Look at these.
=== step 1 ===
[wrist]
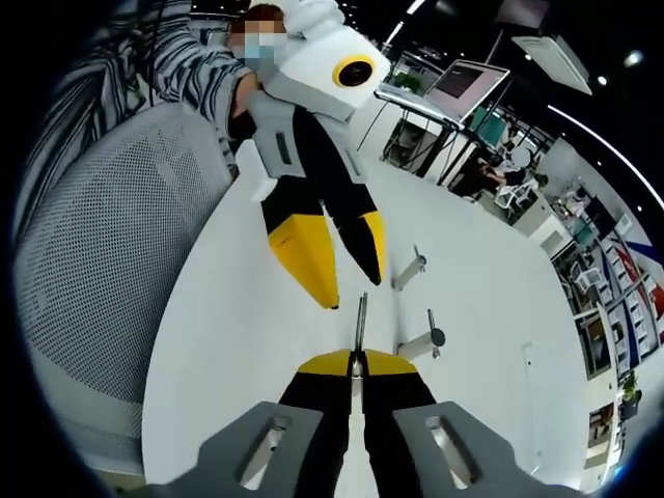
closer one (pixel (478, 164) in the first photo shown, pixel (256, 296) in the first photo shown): Pixel (256, 296) in the first photo shown.
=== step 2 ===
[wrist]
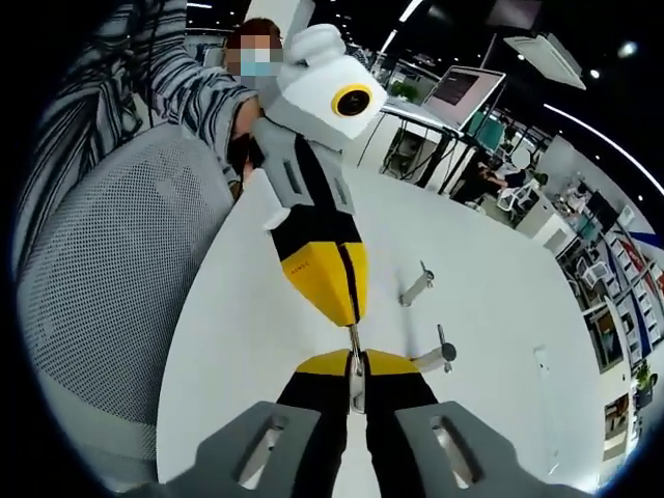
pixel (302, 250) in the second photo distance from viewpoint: 4 in.
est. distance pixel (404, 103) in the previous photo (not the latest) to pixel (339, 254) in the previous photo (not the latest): 16 in.
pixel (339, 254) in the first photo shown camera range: 11 in.
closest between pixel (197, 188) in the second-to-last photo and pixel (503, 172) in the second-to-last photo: Pixel (197, 188) in the second-to-last photo.
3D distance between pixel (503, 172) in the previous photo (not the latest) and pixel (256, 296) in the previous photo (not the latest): 101 in.
